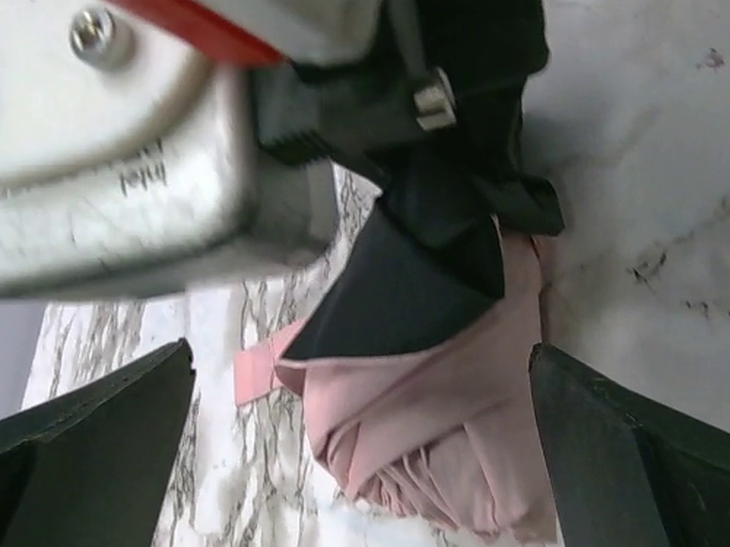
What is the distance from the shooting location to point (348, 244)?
28.1cm

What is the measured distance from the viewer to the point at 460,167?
6.24 inches

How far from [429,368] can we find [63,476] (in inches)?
3.73

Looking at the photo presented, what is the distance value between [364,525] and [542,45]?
0.651 ft

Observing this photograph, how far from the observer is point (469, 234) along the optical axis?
14.8cm

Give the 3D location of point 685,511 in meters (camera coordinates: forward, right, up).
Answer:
(0.072, 0.042, -0.031)

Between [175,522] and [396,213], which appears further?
[175,522]

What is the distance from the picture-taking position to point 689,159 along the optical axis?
0.177 meters

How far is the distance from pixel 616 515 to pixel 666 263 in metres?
0.105

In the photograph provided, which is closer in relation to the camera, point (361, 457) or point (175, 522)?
point (361, 457)

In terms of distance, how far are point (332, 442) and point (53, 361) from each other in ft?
1.483

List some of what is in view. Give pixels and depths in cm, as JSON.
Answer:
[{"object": "umbrella", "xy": [457, 412], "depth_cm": 15.9}]

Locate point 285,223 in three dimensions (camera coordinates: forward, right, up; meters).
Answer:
(0.062, -0.009, 0.005)

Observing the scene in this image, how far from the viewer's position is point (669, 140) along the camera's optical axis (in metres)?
0.183

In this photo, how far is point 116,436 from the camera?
0.108 meters

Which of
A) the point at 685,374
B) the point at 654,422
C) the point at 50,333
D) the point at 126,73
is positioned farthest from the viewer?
the point at 50,333

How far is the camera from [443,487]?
0.160 meters

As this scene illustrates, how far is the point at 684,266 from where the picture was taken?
0.559 ft
